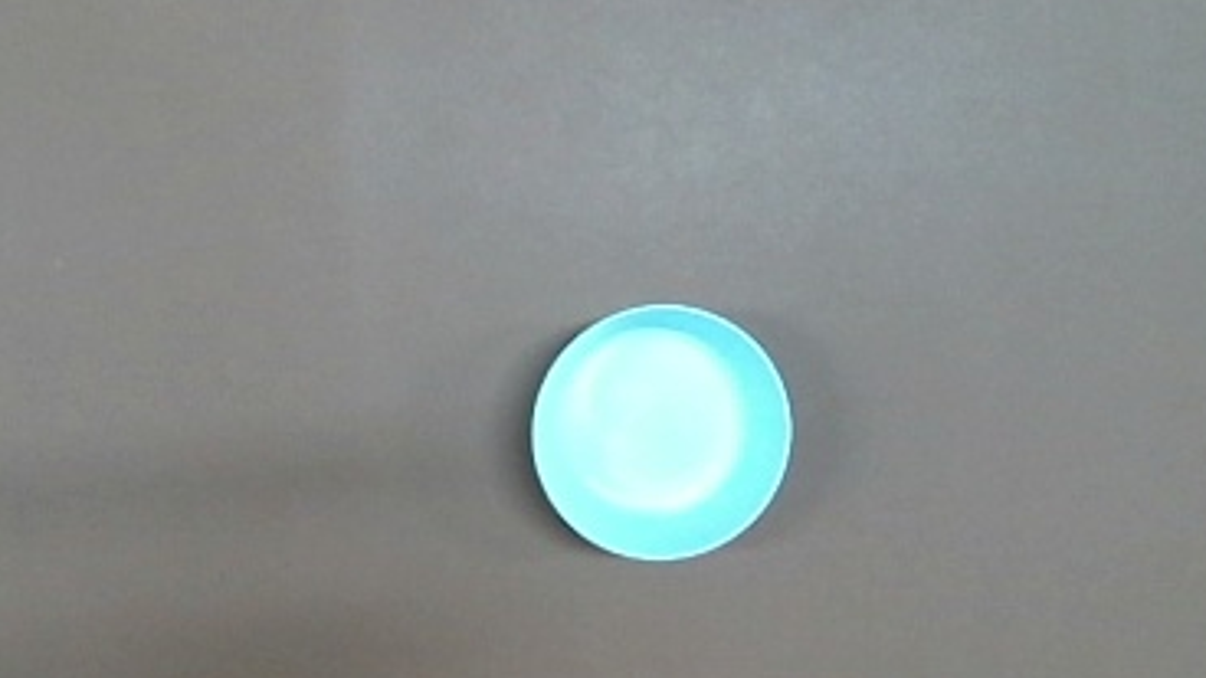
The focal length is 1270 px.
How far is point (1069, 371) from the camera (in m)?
0.620
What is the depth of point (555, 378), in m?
0.605
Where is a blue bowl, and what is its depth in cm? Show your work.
Pixel: (660, 411)
Opposite edges: (532, 432), (791, 432)
Span in pixels = 791 − 532 = 259 px
Real span ≈ 12.2 cm
Distance from the camera = focal length × real span ÷ span in pixels = 1270 × 12.2 ÷ 259 = 59.8 cm
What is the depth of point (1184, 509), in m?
0.630
